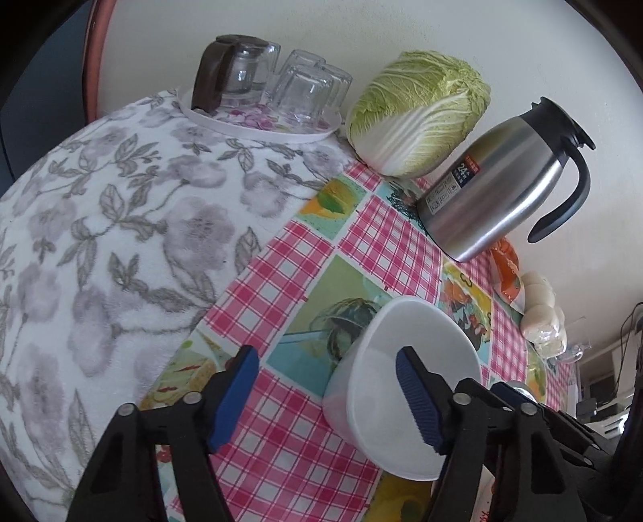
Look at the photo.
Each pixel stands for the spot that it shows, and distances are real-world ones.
Pixel x=366, y=358 lies at a distance from pixel x=191, y=286 of about 142 millimetres.
The z-distance from the camera to pixel x=353, y=293 is 214 millimetres.
The image puts pixel x=492, y=436 at a depth of 61 millimetres.
In camera coordinates, pixel x=366, y=358 has a depth of 187 millimetres.
As for pixel x=191, y=286 and pixel x=359, y=327, the farther away is pixel x=359, y=327.
In camera coordinates, pixel x=278, y=291 has a depth of 185 millimetres.
Along the camera's viewing axis, pixel x=239, y=237 is 192 millimetres out.
The segment joining pixel x=359, y=327 and pixel x=353, y=293 has a length of 31 millimetres.
